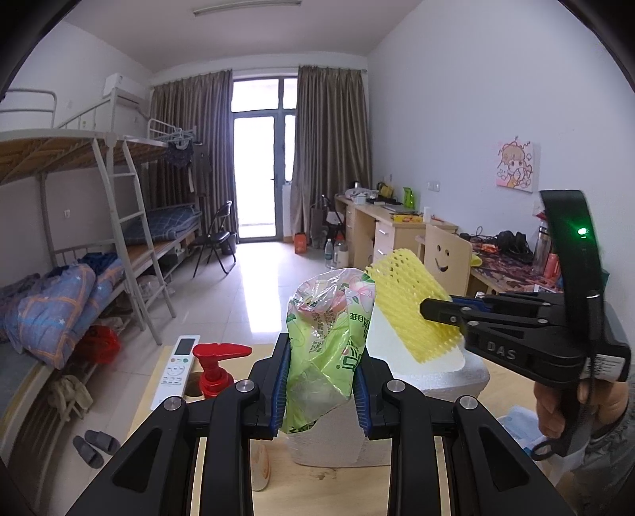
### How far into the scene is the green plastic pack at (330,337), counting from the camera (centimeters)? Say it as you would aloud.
Ten centimetres

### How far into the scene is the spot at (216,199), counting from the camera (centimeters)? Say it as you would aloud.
Three hundred fifteen centimetres

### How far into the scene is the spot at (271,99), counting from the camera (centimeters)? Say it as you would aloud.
Two hundred eighty-seven centimetres

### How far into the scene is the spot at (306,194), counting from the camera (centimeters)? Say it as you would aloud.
Three hundred twenty-seven centimetres

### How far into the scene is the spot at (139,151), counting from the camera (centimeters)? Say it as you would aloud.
One hundred sixty-nine centimetres

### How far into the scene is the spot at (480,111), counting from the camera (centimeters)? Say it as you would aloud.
One hundred ten centimetres

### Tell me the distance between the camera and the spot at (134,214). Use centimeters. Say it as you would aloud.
One hundred twenty-seven centimetres

